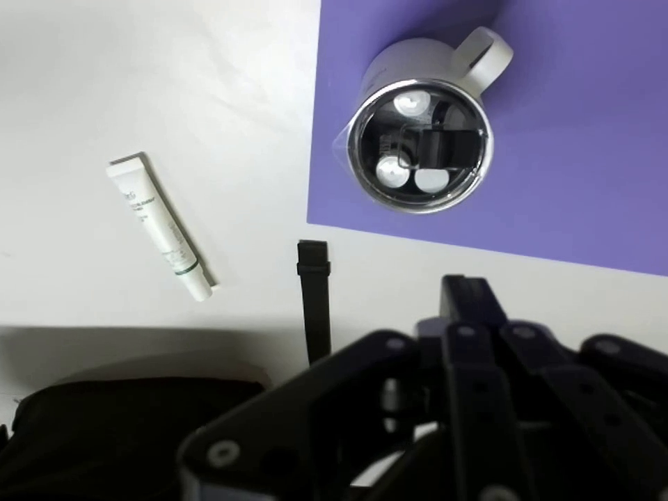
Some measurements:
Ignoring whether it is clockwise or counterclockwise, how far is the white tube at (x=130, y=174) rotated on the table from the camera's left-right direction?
63 degrees
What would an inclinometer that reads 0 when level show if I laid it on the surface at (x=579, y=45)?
0 degrees
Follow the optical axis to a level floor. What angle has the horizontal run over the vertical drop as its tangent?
36 degrees
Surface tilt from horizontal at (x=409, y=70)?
89 degrees
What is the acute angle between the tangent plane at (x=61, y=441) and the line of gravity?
8 degrees
